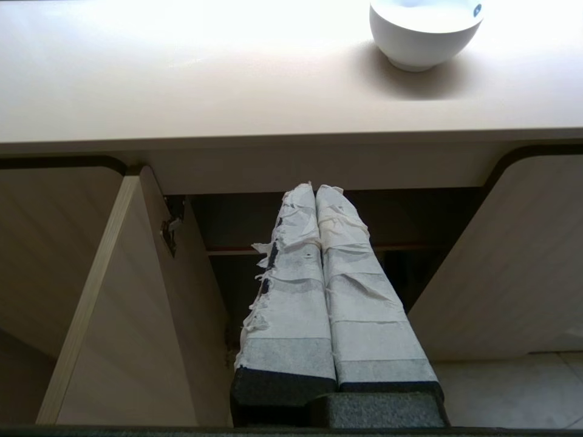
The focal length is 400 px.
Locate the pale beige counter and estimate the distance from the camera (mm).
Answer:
(136, 73), 440 mm

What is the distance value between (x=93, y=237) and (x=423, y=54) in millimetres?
449

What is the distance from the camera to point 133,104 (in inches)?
16.04

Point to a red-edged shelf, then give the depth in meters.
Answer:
(238, 250), 0.793 meters

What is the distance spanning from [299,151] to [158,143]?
14.0cm

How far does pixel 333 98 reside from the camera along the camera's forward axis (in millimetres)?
419

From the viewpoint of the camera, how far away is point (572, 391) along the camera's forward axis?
3.628ft

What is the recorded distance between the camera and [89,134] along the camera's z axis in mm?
381

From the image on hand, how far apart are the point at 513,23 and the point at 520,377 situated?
3.287 feet

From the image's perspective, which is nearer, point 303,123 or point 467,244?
point 303,123

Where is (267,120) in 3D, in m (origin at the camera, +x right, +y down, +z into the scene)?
(-0.025, -0.098, 0.396)

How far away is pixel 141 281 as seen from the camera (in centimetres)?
41.5

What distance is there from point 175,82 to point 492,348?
1010 millimetres

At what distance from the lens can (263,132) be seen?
0.39 metres

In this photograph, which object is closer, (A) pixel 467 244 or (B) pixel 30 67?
(B) pixel 30 67

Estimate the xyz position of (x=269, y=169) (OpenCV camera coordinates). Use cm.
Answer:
(-2.5, -5.3, 42.7)

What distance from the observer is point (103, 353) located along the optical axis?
0.33 m

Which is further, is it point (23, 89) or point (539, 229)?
point (539, 229)

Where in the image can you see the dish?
(424, 30)

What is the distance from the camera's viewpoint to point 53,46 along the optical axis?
1.540 ft
